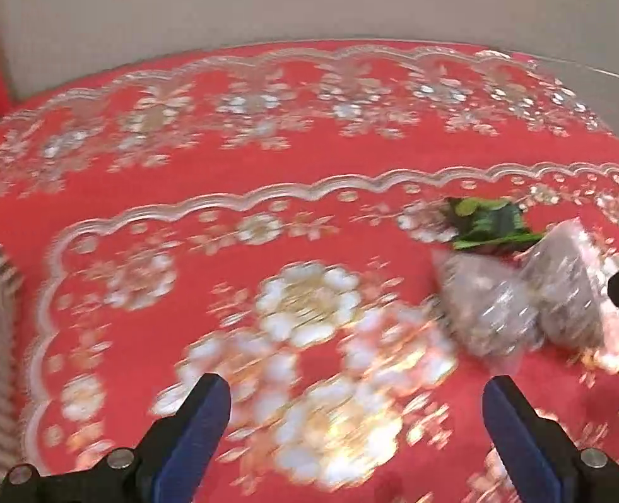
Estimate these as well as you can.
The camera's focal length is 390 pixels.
Prompt: Estimate depth: the spot at pixel x=597, y=382.
(A) 7 in
(B) 20 in
(C) 14 in
(D) 10 in
Response: (A)

Prompt: Depth of the spot at pixel x=156, y=236 from the viewer?
(A) 5 in
(B) 3 in
(C) 1 in
(D) 10 in
Response: (D)

Prompt: Could you estimate how far the spot at pixel x=597, y=233 is from the camera?
(A) 10 in
(B) 6 in
Response: (A)

Prompt: Checking: how far is the spot at pixel x=404, y=399 from my camera right now?
(A) 3 in
(B) 7 in
Response: (B)

Prompt: Does the camera see the spot at pixel x=93, y=71 at a greater distance than the spot at pixel x=577, y=67?
(A) Yes
(B) No
Response: (B)

Prompt: the spot at pixel x=229, y=33 further than 45 in from cam
(A) Yes
(B) No
Response: (B)

